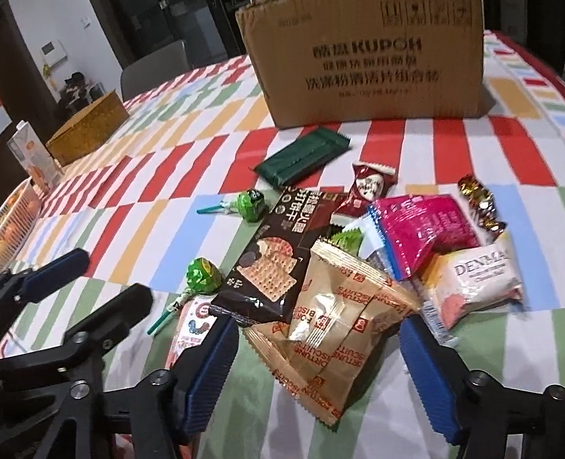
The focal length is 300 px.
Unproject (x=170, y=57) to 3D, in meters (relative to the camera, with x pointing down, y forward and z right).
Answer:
(-0.552, 0.804, -0.379)

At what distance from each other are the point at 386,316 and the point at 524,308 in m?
0.092

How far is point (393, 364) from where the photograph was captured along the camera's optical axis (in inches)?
5.56

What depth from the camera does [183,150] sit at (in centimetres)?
39.2

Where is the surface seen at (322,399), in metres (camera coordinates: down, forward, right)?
(0.083, 0.128, 0.017)

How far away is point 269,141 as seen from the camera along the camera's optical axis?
32.8cm

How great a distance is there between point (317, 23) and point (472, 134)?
181 millimetres

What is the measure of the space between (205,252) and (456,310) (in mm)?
193

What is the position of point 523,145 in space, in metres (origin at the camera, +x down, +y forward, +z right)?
(-0.083, 0.206, 0.224)

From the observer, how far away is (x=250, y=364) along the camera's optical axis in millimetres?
168

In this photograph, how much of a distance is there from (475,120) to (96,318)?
349mm

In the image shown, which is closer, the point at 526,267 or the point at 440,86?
the point at 526,267

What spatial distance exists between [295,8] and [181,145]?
260 mm

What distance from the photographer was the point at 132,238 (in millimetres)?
298

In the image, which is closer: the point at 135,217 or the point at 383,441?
the point at 383,441

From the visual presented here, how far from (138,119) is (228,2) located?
3518 mm

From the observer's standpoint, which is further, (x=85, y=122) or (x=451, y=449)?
(x=85, y=122)

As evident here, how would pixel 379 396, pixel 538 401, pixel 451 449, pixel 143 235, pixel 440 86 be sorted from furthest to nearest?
1. pixel 143 235
2. pixel 440 86
3. pixel 379 396
4. pixel 451 449
5. pixel 538 401

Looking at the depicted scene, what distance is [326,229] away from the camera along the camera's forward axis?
7.88 inches

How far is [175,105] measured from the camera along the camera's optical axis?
1.871 feet

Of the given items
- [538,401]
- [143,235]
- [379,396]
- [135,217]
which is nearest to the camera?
[538,401]

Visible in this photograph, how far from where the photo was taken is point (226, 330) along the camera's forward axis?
0.350 feet

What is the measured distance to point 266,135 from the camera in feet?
1.112
